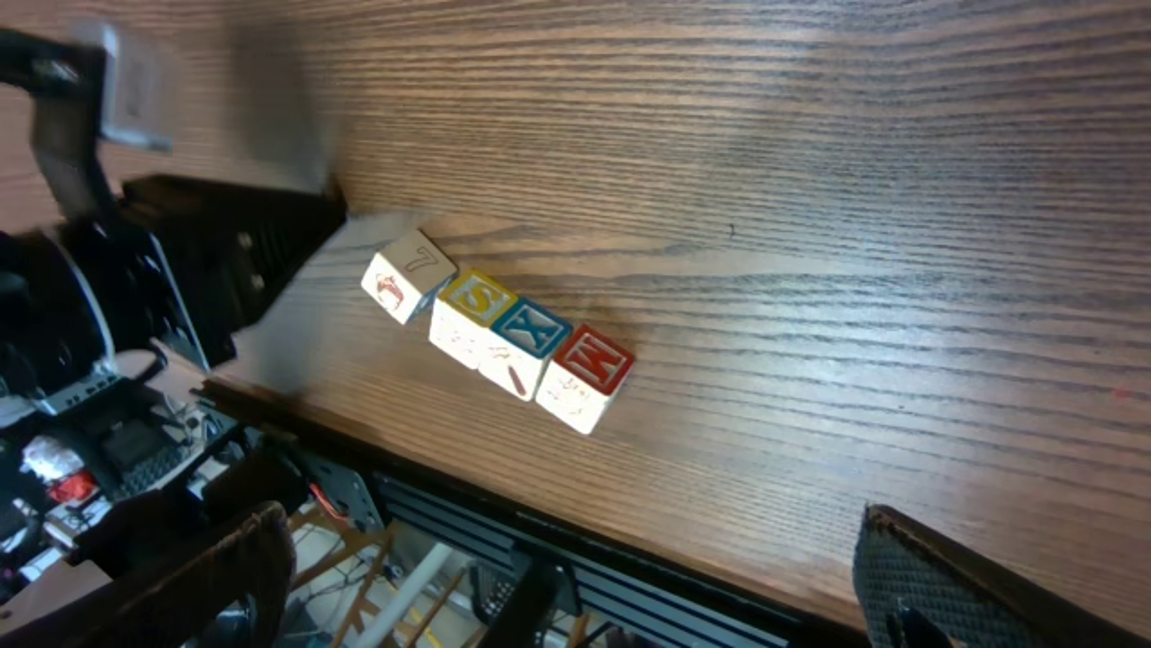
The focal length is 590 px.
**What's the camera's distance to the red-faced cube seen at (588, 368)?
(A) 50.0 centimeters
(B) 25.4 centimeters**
(B)

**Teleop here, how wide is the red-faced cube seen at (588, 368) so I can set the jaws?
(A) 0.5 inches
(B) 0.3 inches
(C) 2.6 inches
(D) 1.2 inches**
(D)

